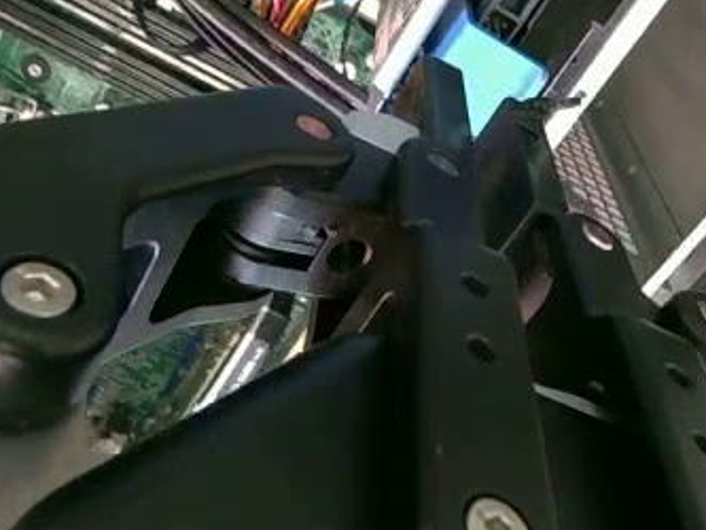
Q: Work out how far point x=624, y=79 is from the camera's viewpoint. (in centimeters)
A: 31.5
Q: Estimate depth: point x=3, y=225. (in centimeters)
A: 7.6
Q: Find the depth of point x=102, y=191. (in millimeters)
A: 84
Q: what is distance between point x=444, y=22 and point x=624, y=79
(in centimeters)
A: 15.8
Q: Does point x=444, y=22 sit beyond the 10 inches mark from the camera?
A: No
